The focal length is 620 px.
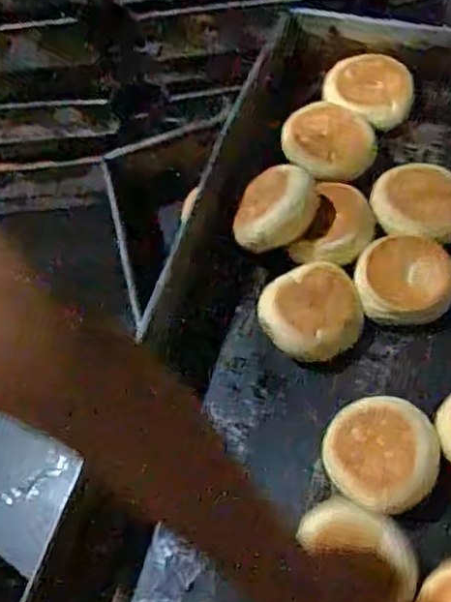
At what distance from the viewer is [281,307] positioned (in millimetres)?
547

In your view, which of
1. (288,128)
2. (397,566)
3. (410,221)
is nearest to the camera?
(397,566)

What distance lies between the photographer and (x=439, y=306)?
0.524m

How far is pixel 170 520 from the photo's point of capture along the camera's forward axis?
496 mm

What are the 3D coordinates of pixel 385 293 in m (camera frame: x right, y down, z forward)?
(0.142, -0.006, 0.546)

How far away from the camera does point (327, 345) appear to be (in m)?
0.527

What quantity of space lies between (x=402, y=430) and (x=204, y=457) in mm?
180

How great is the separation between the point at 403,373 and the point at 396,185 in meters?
0.184

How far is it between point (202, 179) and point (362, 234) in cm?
15.4

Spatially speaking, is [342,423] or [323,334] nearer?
[342,423]

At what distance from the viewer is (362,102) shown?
700mm

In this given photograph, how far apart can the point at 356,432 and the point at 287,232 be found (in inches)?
8.39

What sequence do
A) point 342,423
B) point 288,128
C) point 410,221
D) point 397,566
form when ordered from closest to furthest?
1. point 397,566
2. point 342,423
3. point 410,221
4. point 288,128

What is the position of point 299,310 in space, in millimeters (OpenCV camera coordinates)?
(65, 9, 543)

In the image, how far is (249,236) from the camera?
61.7 centimetres

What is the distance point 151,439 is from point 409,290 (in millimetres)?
262

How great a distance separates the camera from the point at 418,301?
20.90 inches

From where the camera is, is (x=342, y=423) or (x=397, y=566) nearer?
(x=397, y=566)

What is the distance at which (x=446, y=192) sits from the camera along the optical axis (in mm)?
582

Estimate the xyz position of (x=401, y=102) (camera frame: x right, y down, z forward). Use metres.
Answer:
(0.190, -0.207, 0.689)

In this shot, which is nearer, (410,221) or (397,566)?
(397,566)

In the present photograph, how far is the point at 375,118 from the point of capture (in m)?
0.708

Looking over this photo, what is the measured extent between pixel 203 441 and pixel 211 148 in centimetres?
25.6
